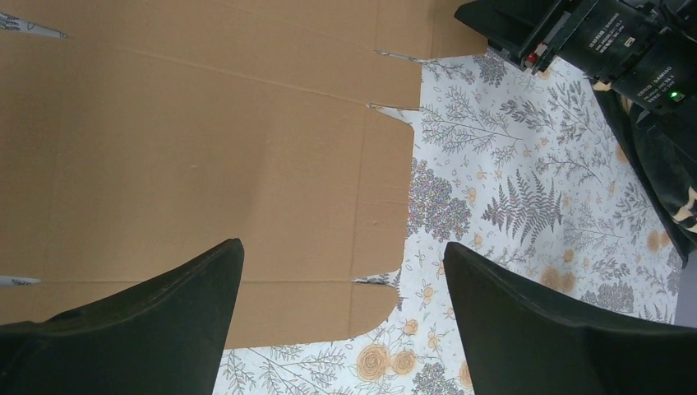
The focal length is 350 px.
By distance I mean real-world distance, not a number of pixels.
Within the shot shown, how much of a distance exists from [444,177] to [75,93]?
1.162 feet

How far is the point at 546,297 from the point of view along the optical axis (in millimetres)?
87

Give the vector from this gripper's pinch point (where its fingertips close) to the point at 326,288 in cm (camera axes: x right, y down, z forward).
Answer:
(-2.1, 6.8, 20.2)

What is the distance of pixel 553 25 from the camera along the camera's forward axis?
30.8 cm

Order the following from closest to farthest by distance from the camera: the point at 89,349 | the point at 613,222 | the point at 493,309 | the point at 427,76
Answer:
the point at 89,349 → the point at 493,309 → the point at 427,76 → the point at 613,222

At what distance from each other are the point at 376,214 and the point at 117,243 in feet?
0.764

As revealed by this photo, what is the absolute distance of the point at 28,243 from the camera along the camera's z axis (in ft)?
0.828

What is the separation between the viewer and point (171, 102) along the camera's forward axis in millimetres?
290

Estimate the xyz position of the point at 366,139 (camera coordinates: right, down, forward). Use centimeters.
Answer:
(1.6, -6.4, 36.7)

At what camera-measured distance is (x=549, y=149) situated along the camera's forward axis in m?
0.492

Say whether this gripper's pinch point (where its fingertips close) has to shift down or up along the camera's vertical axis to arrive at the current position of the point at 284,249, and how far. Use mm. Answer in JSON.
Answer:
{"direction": "down", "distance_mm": 27}

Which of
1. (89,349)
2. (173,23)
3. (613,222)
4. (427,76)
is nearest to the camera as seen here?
(89,349)

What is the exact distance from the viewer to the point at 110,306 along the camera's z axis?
0.258 feet

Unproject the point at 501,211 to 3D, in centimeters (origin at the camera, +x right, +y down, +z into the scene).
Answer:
(19.5, 1.3, 45.4)

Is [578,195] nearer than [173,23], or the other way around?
[173,23]

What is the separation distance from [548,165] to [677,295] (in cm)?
43.7

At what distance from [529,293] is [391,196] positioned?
29.3 cm

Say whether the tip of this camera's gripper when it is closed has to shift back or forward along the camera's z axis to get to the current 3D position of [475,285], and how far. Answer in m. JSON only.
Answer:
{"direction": "back", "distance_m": 0.036}

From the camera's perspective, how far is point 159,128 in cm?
28.7

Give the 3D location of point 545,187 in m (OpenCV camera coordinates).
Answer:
(0.272, -0.020, 0.490)

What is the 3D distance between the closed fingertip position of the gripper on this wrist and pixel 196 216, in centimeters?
19.8

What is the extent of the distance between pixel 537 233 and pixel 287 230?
13.82 inches

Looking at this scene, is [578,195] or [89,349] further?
[578,195]

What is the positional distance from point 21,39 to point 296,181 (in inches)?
8.79

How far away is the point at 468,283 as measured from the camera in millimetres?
119

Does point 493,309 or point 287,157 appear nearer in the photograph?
point 493,309

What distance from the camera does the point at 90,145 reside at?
0.267 meters
